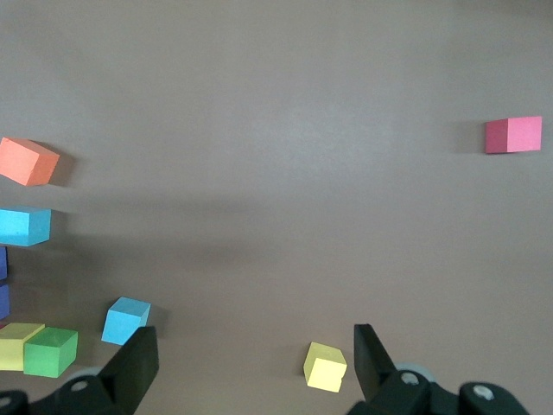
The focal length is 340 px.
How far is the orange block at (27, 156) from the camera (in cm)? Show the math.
True span ≈ 7.1 cm
Edge pixels: (15, 181), (34, 143)
Span in the image = √((34 − 15)² + (181 − 143)²) = 42 px
Distance from the camera = focal length × true span / span in the image = 340 × 7.1 / 42 = 57.5 cm
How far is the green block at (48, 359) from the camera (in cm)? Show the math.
True span ≈ 8.5 cm
Edge pixels: (46, 376), (53, 328)
Span in the image = √((53 − 46)² + (376 − 328)²) = 49 px
Distance from the camera = focal length × true span / span in the image = 340 × 8.5 / 49 = 59.0 cm
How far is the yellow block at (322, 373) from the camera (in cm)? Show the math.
True span ≈ 7.9 cm
Edge pixels: (318, 389), (330, 347)
Span in the image = √((330 − 318)² + (389 − 347)²) = 44 px
Distance from the camera = focal length × true span / span in the image = 340 × 7.9 / 44 = 61.0 cm
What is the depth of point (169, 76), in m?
0.600
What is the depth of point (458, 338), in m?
0.692
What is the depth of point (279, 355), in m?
0.678
